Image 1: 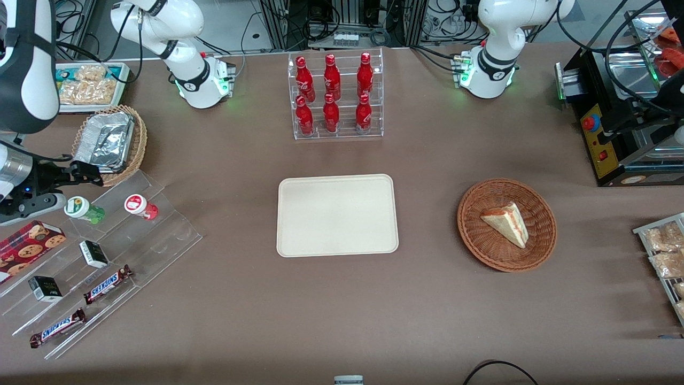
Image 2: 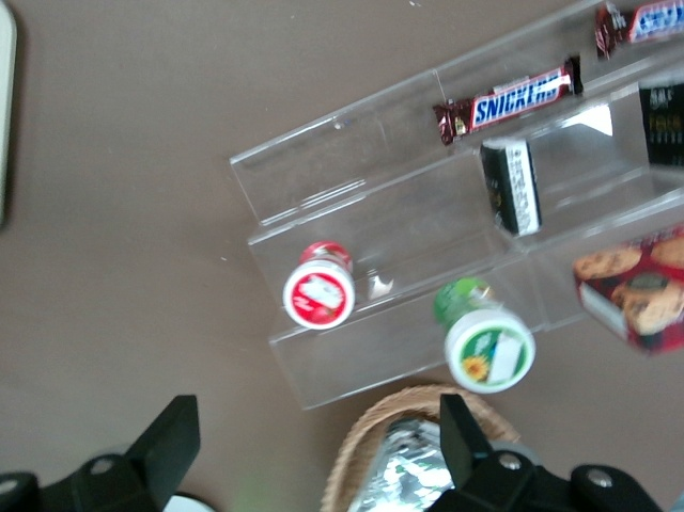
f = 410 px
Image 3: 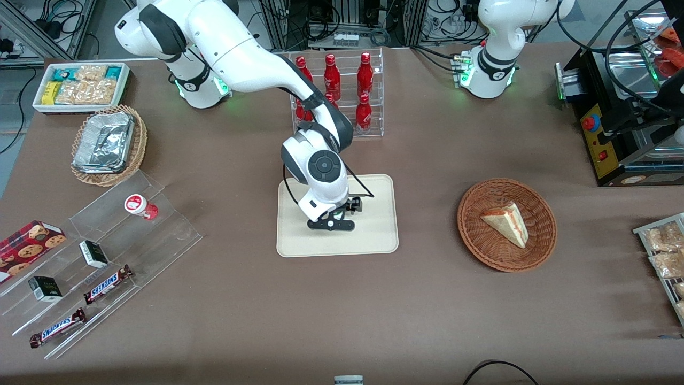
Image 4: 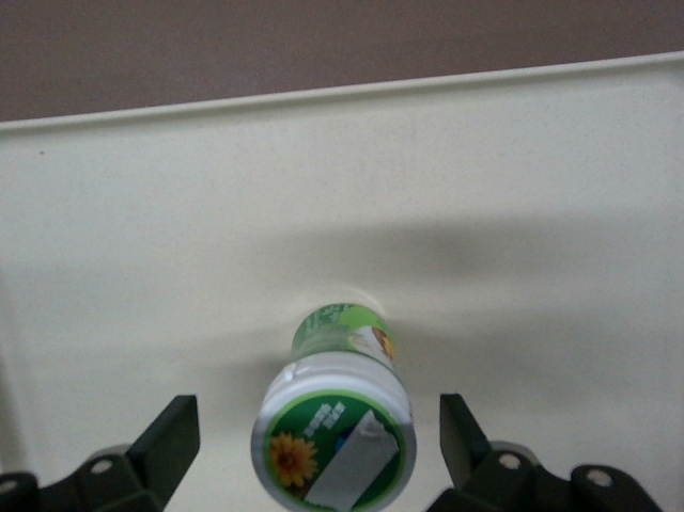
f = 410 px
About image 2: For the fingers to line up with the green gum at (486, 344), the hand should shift 3.9in right.
